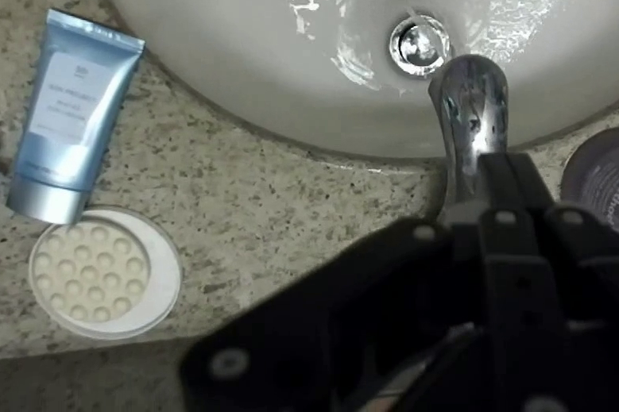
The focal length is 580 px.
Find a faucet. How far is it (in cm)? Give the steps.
Pixel: (467, 89)
Opposite edges: (443, 135), (507, 127)
Span in pixels = sqrt((507 - 443)^2 + (135 - 127)^2) = 64 px
Actual span: about 3.4 cm
Distance = focal length * actual span / span in pixels = 580 * 3.4 / 64 = 30.8 cm
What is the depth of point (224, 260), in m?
0.38
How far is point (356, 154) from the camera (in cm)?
37.3
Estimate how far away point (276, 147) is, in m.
0.36
